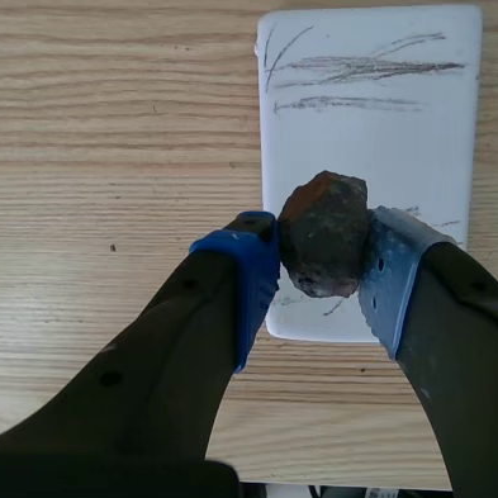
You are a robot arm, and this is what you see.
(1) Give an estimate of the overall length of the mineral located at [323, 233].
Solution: 3.3 centimetres
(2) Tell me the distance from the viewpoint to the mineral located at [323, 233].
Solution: 12.5 centimetres
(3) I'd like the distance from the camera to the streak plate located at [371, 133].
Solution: 14.3 centimetres
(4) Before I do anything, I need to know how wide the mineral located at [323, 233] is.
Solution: 2.3 centimetres
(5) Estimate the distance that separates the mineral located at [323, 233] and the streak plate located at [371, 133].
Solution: 3.7 centimetres
